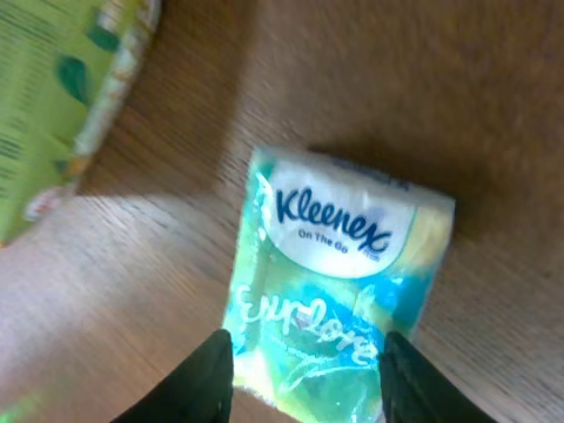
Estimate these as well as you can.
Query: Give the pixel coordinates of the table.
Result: (544, 140)
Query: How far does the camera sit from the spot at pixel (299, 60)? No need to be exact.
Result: about 12 centimetres
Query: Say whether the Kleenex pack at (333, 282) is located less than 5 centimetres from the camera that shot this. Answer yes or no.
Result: no
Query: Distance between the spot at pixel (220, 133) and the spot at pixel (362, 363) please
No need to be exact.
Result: about 9 centimetres
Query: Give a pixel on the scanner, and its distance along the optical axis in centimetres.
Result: I can't find the scanner in this picture.
